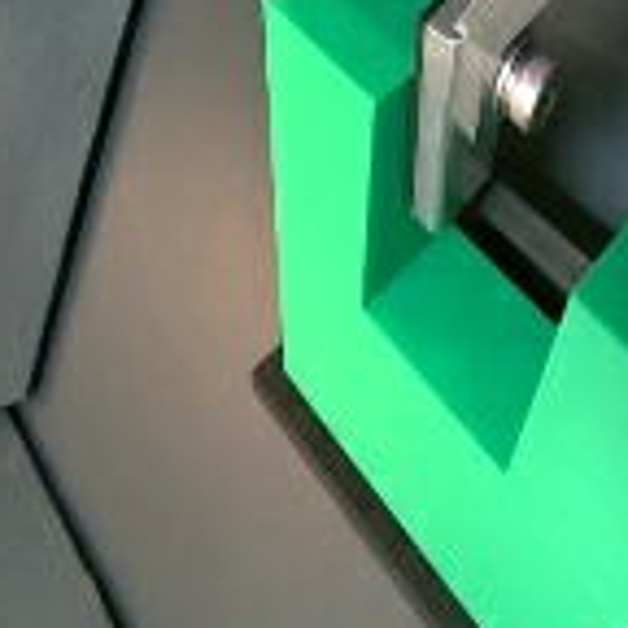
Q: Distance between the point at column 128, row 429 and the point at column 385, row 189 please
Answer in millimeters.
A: 226
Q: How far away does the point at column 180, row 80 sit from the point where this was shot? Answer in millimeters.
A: 292
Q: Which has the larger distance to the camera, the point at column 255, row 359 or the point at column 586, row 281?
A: point at column 255, row 359
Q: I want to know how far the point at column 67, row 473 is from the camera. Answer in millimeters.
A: 359
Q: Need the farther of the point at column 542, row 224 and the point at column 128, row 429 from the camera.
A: point at column 128, row 429
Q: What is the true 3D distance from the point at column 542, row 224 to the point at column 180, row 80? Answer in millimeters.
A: 191
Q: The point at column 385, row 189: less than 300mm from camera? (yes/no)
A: Yes
